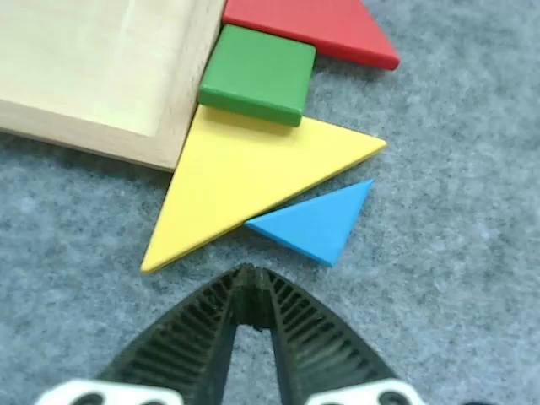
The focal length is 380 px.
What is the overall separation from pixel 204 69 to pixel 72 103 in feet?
0.161

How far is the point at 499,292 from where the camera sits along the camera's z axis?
5.43 inches

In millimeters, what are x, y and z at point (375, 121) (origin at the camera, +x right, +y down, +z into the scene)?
(36, -31, 144)

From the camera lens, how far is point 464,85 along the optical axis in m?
0.148

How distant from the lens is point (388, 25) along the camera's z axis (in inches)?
5.90

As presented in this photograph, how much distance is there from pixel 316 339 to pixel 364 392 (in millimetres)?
19

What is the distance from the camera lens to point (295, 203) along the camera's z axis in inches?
5.43

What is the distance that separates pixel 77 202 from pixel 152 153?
3.2 centimetres

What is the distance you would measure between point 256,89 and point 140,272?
0.239 ft

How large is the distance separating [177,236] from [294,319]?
0.155 ft

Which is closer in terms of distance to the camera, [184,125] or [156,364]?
[156,364]

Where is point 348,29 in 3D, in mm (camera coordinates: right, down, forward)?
(25, -63, 138)

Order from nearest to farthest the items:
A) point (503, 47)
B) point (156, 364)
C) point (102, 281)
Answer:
point (156, 364), point (102, 281), point (503, 47)

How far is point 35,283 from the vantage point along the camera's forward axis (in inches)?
5.02

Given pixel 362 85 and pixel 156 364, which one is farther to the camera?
pixel 362 85

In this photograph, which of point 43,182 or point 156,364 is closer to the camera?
point 156,364

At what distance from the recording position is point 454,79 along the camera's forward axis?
0.149 m

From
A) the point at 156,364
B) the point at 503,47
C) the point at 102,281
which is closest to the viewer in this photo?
the point at 156,364

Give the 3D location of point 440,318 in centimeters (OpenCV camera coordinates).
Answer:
(5.7, 4.1, 13.6)

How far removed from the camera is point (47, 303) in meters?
0.127

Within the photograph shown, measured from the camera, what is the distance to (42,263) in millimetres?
129

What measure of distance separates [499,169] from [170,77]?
0.411 feet

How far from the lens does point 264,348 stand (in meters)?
0.130
